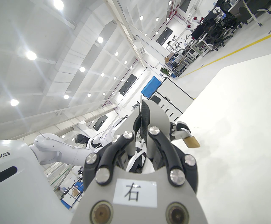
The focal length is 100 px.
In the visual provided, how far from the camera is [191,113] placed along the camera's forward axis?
54.3 cm

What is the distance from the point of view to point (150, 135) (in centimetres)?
9.5

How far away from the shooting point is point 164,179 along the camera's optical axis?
0.066 m

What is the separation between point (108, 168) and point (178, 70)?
6.934 meters

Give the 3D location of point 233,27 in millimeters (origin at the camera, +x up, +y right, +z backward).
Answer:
(2660, 3254, -3141)

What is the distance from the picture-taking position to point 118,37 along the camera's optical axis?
515.3cm

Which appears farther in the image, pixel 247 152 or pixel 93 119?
pixel 93 119

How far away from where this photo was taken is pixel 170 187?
0.062 meters

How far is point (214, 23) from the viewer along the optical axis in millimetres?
3416

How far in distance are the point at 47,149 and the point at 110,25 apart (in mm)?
5554

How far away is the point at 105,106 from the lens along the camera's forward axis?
7.502 metres

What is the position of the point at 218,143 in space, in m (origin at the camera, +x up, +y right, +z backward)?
(-0.108, 0.229, -0.281)

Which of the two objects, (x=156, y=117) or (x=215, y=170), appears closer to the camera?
(x=156, y=117)

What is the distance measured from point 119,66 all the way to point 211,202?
6.917 m

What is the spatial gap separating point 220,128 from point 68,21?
4.202 m

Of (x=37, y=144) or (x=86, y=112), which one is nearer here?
(x=37, y=144)

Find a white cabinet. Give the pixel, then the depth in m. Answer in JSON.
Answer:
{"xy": [171, 95], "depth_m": 2.166}

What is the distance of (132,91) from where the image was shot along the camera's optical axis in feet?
22.846
